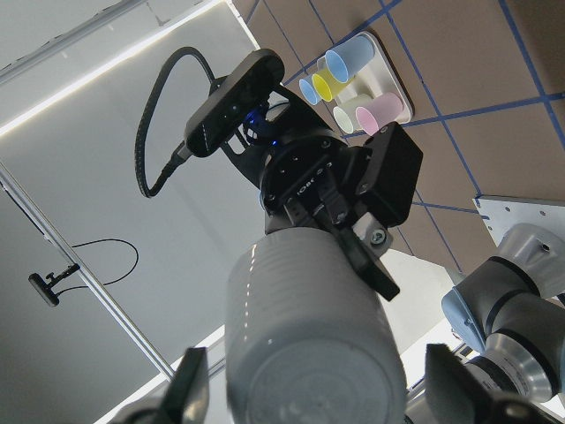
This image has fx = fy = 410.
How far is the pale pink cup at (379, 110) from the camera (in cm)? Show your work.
Physical size ≈ 9.9 cm
Endpoints: (360, 124), (399, 98)
Size in the image = √((399 − 360)² + (124 − 98)²) = 47 px
Depth = focal length × physical size / size in the image = 410 × 9.9 / 47 = 86.4 cm
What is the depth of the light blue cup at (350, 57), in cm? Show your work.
Physical size ≈ 10.6 cm
Endpoints: (329, 70), (373, 45)
Size in the image = √((373 − 329)² + (70 − 45)²) = 51 px
Depth = focal length × physical size / size in the image = 410 × 10.6 / 51 = 85.2 cm
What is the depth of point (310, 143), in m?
0.269
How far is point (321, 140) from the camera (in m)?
0.270
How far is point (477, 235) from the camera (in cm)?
98.6
